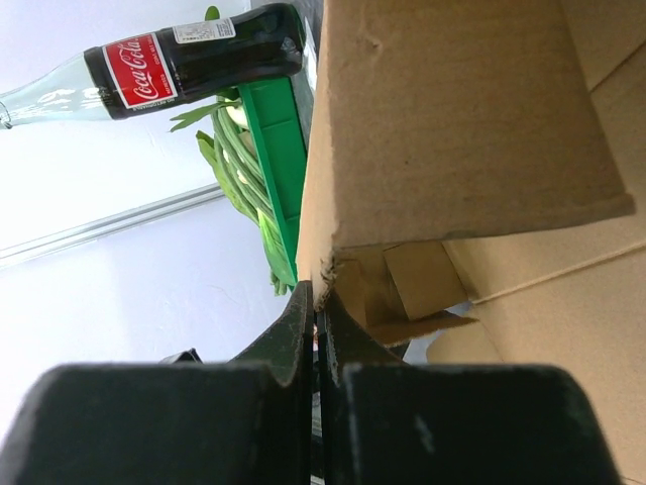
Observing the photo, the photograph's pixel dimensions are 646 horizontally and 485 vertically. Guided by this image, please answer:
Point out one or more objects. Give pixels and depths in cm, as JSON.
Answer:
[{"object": "raised wall", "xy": [444, 112], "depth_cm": 8.4}]

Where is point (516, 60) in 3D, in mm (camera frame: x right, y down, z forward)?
(44, -41, 88)

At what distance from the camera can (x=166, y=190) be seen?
0.881 metres

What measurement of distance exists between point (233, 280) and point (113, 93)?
575mm

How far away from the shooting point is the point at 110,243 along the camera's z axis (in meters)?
0.872

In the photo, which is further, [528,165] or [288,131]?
[288,131]

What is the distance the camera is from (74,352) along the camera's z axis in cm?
78.6

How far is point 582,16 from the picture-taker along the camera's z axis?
119 mm

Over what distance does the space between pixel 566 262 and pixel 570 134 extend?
88mm

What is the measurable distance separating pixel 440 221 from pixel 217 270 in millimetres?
831

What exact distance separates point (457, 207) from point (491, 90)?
29 millimetres

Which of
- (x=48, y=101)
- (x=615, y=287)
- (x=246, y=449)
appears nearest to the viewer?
(x=246, y=449)

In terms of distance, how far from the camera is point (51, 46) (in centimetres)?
51.0

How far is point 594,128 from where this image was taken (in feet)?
0.272

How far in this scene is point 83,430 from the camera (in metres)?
0.031

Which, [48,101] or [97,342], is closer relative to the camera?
[48,101]

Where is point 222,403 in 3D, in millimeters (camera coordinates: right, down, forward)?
(-8, 13, 32)

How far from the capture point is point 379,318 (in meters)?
0.228
